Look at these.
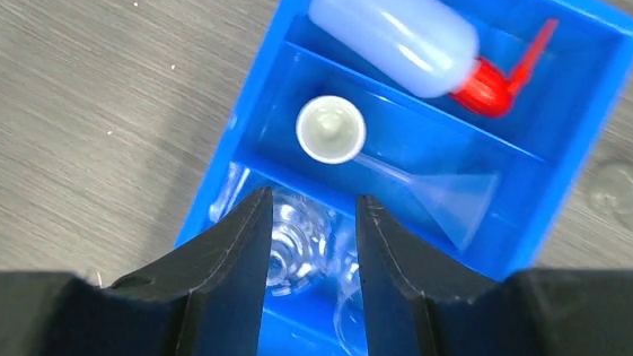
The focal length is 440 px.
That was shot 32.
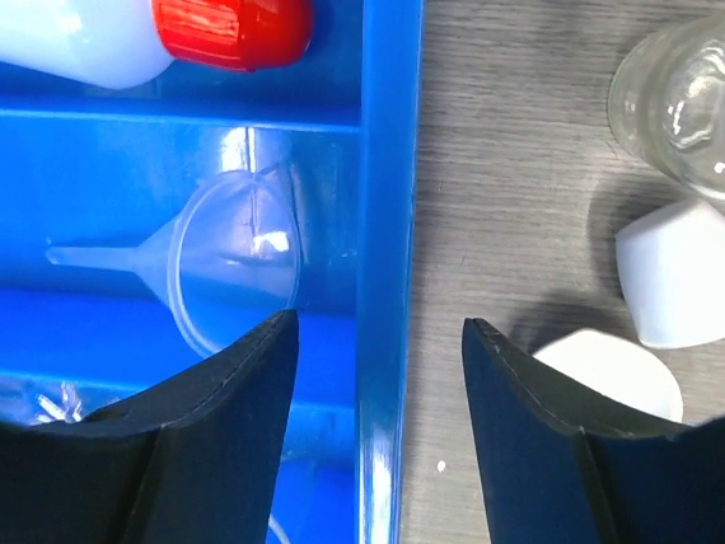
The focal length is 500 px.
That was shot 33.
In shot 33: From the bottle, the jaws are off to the left as seen in the photo.
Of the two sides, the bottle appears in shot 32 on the right.
